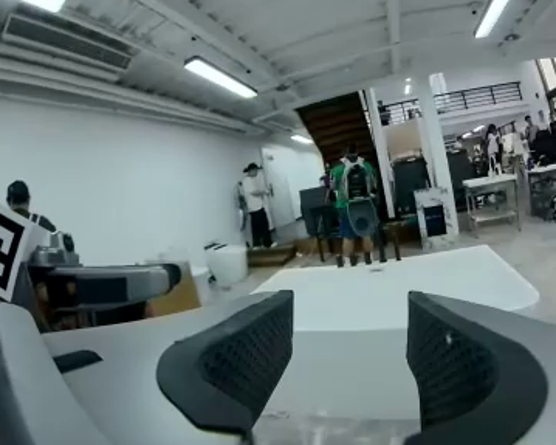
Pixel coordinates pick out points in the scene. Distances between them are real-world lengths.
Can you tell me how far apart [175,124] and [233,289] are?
2.633m

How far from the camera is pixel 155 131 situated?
3252 mm

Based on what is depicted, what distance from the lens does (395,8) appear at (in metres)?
1.451

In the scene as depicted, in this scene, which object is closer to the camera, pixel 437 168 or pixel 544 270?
pixel 544 270

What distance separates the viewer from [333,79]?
3.324 meters

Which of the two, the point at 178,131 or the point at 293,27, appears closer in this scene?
the point at 293,27

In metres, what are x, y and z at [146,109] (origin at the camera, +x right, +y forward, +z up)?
(-1.851, 2.898, 1.426)

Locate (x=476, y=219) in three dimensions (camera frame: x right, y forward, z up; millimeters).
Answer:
(2693, 2499, -54)

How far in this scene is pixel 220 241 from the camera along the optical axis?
4.221 m

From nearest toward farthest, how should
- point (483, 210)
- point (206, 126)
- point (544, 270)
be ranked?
point (544, 270) → point (483, 210) → point (206, 126)

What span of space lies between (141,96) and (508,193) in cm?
547.2

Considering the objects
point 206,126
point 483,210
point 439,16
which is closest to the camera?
point 439,16

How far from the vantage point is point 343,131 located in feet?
14.867

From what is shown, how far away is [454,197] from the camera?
304.3cm

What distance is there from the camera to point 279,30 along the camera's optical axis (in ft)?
6.787

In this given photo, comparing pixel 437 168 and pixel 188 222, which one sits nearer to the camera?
pixel 437 168

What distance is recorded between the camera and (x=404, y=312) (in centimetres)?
88.3

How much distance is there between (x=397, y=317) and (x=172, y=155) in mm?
3653

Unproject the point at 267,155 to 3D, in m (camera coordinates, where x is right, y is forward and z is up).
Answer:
(-0.297, 5.549, 1.579)

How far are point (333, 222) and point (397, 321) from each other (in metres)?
3.045

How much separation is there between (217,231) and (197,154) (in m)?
1.351

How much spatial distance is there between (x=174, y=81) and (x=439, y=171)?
406.0 centimetres

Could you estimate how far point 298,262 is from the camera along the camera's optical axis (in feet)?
12.601
